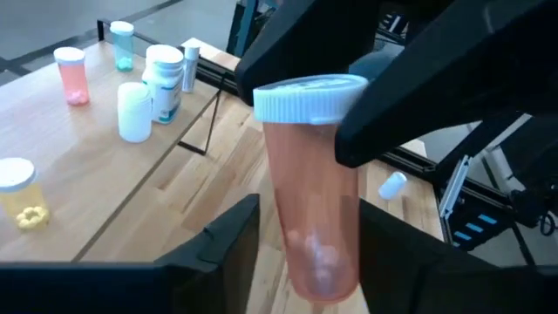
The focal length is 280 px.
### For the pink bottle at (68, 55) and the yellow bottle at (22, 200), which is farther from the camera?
Farther: the pink bottle

